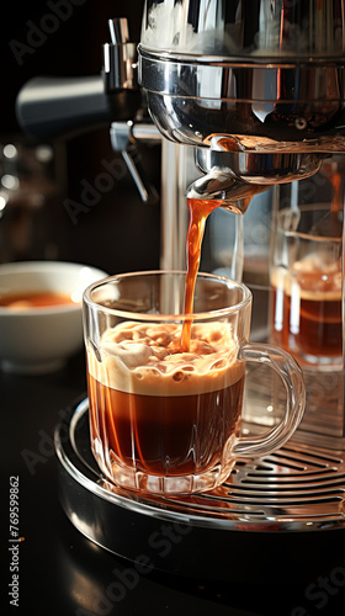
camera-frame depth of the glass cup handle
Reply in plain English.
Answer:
The range from the camera to the glass cup handle is 0.550 meters.
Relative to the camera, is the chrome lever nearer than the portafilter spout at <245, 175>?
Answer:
No.
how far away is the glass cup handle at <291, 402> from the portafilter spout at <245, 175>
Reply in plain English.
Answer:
In the real scene, the portafilter spout at <245, 175> and the glass cup handle at <291, 402> are separated by 0.099 meters, point to point.
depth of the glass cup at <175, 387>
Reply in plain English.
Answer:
Relative to the camera, the glass cup at <175, 387> sits at a depth of 0.535 meters.
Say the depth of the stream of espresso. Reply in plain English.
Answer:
The depth of the stream of espresso is 0.548 meters.
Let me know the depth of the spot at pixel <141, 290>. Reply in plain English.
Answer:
The spot at pixel <141, 290> appears at a camera distance of 0.599 meters.
